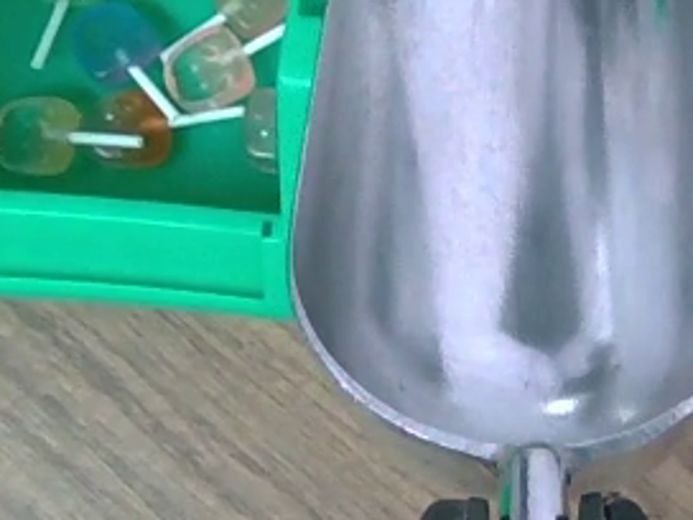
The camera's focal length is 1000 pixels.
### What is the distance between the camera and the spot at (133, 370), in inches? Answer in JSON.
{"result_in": 11.0}

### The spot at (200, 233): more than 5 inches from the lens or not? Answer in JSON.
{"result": true}

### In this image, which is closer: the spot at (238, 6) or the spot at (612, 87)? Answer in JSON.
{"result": "spot at (612, 87)"}

